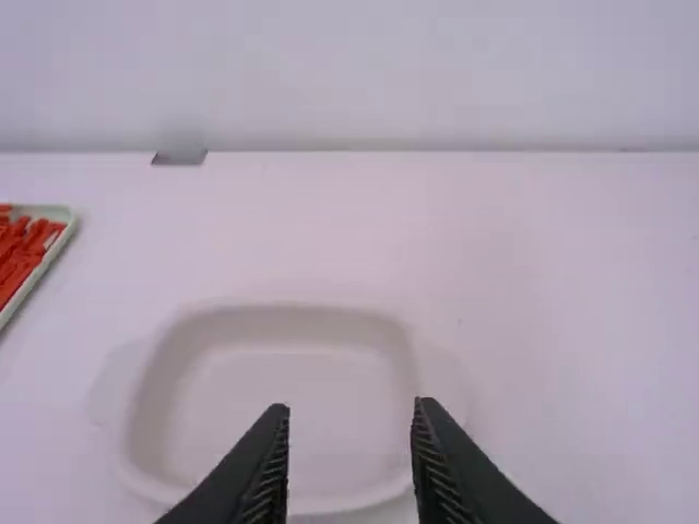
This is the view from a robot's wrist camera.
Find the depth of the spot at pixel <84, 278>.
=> 39.5 centimetres
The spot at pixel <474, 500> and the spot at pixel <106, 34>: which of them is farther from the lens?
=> The spot at pixel <106, 34>
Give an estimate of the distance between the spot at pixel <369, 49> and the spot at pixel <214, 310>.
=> 33.4 centimetres
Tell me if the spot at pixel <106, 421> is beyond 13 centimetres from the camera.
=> Yes
